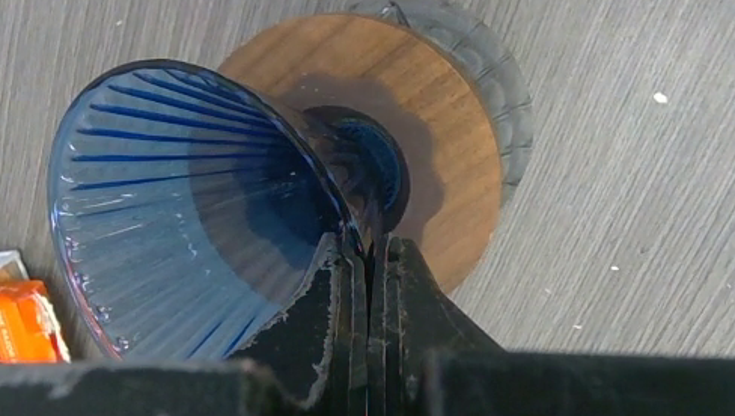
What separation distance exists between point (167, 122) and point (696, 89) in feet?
0.71

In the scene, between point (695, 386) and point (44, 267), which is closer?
point (695, 386)

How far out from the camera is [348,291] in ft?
0.34

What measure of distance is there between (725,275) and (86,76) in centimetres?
32.2

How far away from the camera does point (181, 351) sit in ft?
0.56

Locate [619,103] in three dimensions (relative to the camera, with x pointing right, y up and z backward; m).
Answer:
(0.109, 0.045, -0.275)

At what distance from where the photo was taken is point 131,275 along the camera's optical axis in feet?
0.56

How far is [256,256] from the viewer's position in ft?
0.61

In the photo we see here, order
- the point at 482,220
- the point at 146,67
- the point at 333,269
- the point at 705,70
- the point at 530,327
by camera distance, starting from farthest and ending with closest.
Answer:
the point at 530,327, the point at 705,70, the point at 482,220, the point at 146,67, the point at 333,269

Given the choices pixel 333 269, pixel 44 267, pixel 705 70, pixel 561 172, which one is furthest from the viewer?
pixel 44 267

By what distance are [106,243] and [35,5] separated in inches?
8.51

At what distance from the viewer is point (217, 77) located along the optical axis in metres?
0.14

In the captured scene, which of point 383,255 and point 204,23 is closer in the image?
point 383,255

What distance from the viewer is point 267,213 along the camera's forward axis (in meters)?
0.19

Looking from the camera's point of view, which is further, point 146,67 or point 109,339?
point 109,339

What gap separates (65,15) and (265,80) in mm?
186

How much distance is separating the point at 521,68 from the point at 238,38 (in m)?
0.13

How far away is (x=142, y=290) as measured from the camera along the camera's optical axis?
0.17 m

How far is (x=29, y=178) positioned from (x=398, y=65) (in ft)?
0.86

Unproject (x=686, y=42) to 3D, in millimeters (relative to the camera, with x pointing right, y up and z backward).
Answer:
(132, 68, -260)

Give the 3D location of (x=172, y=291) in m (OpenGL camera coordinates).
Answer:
(-0.051, -0.022, -0.175)

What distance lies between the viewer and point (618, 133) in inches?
11.00

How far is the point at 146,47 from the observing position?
1.041 feet
